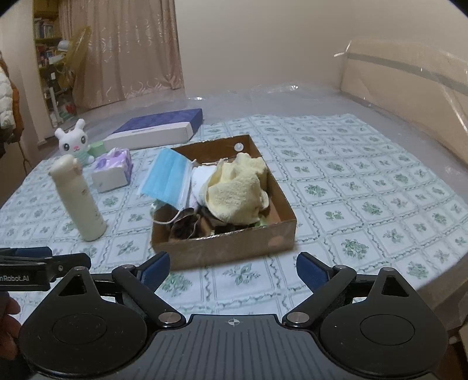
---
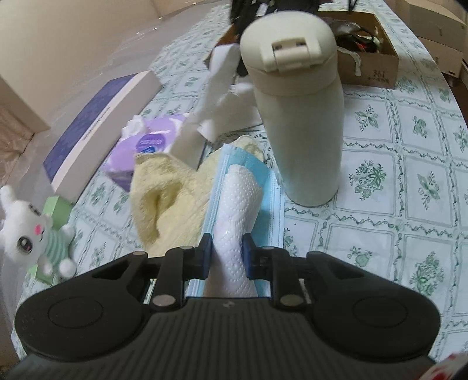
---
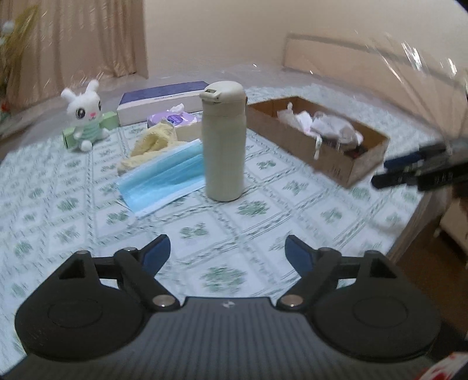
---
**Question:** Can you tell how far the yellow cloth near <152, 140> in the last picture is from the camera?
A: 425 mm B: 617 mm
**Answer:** A: 425 mm

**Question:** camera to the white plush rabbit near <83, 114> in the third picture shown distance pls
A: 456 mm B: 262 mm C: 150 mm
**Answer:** A: 456 mm

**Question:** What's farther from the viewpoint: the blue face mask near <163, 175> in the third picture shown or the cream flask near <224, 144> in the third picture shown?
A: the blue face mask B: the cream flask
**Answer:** A: the blue face mask

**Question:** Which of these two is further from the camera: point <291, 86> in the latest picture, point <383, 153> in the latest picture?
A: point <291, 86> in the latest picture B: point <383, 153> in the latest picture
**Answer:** A: point <291, 86> in the latest picture

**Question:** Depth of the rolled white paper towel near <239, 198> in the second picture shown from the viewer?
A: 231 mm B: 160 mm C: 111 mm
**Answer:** B: 160 mm

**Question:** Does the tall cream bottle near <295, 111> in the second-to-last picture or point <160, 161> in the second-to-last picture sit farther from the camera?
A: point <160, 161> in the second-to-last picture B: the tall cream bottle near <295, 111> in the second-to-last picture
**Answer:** A: point <160, 161> in the second-to-last picture

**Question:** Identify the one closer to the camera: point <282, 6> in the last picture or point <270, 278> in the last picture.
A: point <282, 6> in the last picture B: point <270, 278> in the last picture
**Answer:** B: point <270, 278> in the last picture

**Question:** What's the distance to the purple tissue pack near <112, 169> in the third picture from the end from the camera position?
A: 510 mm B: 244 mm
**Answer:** A: 510 mm

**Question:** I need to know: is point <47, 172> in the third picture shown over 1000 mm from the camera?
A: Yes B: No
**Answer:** B: No

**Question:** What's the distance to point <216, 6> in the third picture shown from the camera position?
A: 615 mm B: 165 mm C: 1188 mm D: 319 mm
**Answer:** C: 1188 mm

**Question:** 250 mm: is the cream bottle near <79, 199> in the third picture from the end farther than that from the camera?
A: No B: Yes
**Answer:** B: Yes

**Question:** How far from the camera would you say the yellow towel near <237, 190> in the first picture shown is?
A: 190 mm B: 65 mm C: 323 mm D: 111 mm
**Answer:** C: 323 mm

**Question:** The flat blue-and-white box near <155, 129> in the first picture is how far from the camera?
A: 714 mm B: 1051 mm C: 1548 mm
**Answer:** A: 714 mm

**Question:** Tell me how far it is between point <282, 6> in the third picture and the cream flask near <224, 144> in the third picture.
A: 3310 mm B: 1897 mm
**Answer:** B: 1897 mm

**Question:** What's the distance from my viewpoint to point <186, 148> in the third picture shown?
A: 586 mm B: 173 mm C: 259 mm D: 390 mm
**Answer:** D: 390 mm

